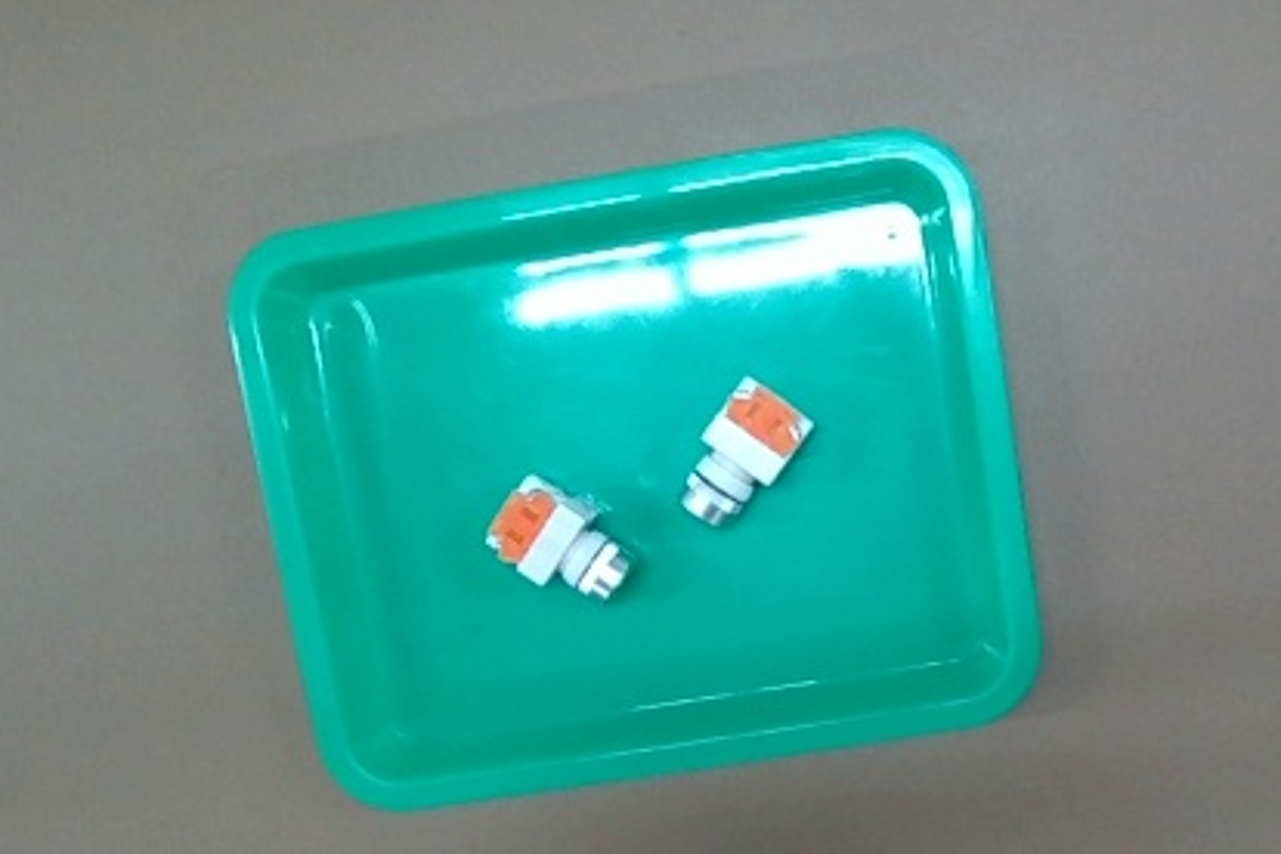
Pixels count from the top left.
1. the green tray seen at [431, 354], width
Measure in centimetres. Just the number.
32.7
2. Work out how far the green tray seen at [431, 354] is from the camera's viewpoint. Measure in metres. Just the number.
0.551
